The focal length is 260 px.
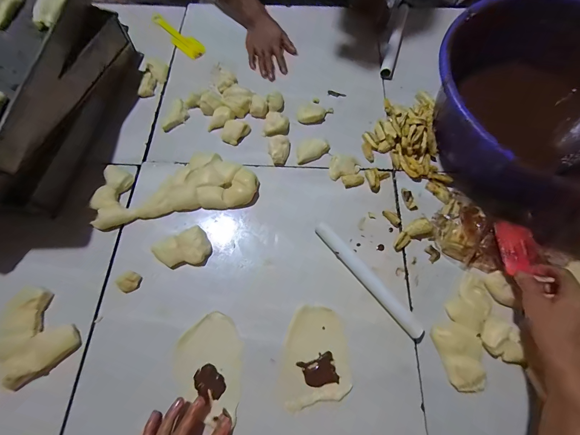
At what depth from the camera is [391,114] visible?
22.05 inches

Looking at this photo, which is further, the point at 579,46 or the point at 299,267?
the point at 579,46

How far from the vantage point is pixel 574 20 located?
51.9cm

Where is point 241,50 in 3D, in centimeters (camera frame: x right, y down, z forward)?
(-11.9, -41.1, 64.7)

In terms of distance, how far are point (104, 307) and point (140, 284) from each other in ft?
0.192

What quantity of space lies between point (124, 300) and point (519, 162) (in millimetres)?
839

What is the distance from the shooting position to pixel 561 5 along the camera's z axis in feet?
1.714

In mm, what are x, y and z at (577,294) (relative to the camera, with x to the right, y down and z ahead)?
(364, 98, 333)

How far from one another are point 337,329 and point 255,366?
13.6 centimetres

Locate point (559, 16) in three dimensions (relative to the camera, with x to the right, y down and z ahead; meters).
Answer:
(0.544, -0.405, 0.531)

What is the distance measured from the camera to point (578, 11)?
51.1 centimetres

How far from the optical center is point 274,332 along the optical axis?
1.341 ft

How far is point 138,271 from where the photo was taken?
0.427 meters

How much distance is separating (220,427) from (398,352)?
0.273m

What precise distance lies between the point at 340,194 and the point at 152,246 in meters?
0.341

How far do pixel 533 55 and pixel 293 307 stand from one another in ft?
2.449

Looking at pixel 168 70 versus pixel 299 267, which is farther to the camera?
pixel 168 70

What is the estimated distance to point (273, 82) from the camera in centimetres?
60.6

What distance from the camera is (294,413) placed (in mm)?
376

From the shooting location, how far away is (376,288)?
43.4 cm

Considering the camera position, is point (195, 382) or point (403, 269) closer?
point (195, 382)
